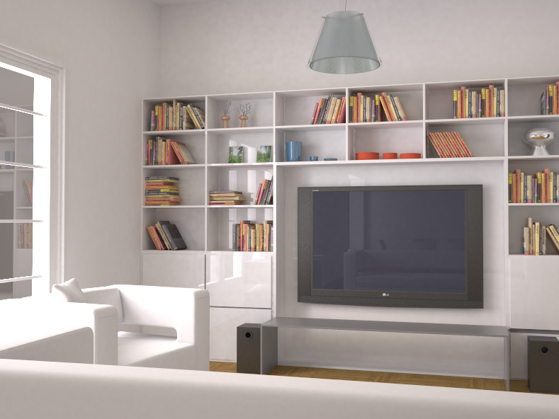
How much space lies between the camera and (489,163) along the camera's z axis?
5418 millimetres

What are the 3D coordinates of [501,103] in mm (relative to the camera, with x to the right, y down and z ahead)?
(1850, -881, 5159)

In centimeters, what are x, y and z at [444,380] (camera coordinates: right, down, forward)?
(134, 139, 507)

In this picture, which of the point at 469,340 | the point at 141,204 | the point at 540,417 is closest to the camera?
the point at 540,417

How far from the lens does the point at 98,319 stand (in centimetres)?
335

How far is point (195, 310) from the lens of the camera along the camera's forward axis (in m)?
4.15

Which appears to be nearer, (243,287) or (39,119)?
(39,119)

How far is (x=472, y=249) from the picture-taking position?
5369 mm

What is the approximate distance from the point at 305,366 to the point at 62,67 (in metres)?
3.21

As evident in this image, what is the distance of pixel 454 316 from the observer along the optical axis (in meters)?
5.48

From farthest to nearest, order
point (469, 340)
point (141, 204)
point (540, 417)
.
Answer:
point (141, 204), point (469, 340), point (540, 417)

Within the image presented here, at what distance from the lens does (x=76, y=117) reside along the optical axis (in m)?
5.11

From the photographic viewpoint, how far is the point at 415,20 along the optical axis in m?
5.72

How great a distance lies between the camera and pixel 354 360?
5.74 m

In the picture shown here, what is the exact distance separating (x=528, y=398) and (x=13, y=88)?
4079 mm

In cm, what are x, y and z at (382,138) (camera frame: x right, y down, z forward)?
(94, -65, 570)

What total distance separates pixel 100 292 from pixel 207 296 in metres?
0.71

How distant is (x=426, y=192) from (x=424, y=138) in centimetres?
49

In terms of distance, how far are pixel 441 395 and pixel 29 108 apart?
13.1 feet

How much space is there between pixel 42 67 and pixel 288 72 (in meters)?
2.30

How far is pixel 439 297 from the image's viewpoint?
5.45 meters

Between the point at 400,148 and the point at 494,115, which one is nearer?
the point at 494,115
